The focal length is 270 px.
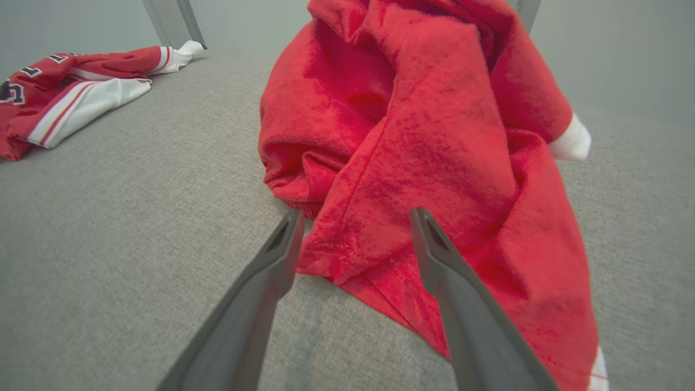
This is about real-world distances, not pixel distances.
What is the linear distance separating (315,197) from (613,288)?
6.19 inches

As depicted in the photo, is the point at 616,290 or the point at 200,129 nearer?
the point at 616,290

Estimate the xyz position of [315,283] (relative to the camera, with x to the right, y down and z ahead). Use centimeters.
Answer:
(-1.8, 4.8, 14.5)

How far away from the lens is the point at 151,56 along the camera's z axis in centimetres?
37.2

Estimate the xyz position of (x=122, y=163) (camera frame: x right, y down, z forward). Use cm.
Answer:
(-20.4, -2.9, 23.7)

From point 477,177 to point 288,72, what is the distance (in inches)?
4.08

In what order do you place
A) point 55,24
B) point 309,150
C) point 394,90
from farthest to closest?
1. point 55,24
2. point 309,150
3. point 394,90

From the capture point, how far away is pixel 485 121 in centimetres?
11.2

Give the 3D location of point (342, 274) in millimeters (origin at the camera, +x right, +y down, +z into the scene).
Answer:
(-3, 37, 127)

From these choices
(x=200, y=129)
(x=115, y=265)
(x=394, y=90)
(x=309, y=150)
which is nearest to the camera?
(x=394, y=90)

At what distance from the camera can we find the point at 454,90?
10.7 cm

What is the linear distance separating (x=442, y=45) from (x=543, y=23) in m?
0.555

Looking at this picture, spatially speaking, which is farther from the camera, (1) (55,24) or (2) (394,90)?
(1) (55,24)

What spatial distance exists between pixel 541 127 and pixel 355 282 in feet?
0.381

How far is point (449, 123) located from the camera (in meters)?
0.109

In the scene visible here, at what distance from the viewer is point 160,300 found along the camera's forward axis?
0.149 meters

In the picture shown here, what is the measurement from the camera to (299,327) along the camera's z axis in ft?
0.431

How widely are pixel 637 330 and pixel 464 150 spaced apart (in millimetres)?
118

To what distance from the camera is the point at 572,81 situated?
509 millimetres

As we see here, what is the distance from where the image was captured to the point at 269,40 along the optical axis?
818 millimetres

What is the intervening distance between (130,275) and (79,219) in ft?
0.283

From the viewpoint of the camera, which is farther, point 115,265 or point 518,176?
point 115,265

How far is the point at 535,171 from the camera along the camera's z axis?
11.6cm
